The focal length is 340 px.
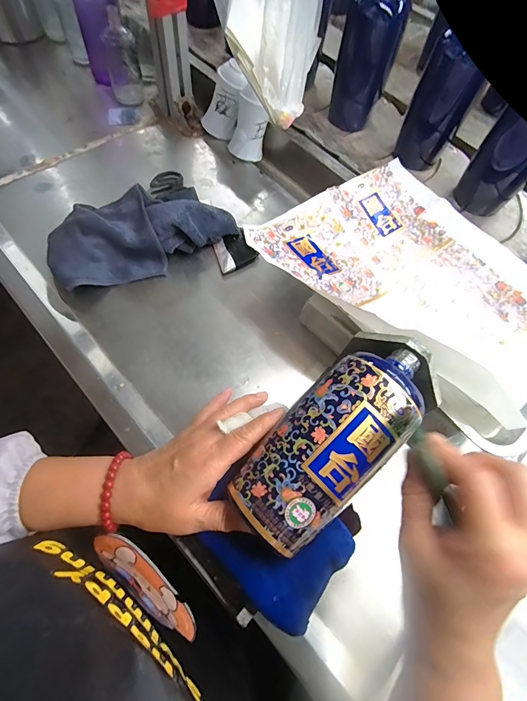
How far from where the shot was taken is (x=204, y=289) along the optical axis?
0.46 m

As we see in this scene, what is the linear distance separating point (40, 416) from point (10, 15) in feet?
2.96

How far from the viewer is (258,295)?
0.46 m

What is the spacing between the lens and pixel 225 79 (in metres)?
0.53

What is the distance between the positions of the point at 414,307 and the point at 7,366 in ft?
3.67

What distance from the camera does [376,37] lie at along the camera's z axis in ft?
1.65

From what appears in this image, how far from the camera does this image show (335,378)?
0.905 ft

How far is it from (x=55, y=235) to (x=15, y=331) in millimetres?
823

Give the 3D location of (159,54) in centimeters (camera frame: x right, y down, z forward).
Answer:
(-16.0, -44.8, 51.7)

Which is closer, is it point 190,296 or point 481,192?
point 190,296

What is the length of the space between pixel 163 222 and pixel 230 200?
0.16m

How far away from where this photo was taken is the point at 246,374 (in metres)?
0.41

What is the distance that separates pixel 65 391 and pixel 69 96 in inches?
29.27

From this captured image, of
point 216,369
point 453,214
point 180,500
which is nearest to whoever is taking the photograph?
point 180,500

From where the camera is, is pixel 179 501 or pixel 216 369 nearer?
pixel 179 501

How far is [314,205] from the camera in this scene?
437 millimetres

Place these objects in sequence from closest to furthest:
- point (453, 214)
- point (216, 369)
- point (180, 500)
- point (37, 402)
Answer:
1. point (180, 500)
2. point (216, 369)
3. point (453, 214)
4. point (37, 402)

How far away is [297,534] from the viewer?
0.805ft

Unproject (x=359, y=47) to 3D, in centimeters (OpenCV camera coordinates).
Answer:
(13.8, -44.6, 51.6)

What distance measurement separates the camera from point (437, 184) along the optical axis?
578mm

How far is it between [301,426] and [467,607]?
0.14 metres

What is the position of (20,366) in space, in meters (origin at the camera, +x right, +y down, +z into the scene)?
(-0.736, 0.049, 0.998)

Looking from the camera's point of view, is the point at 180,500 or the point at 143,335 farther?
the point at 143,335
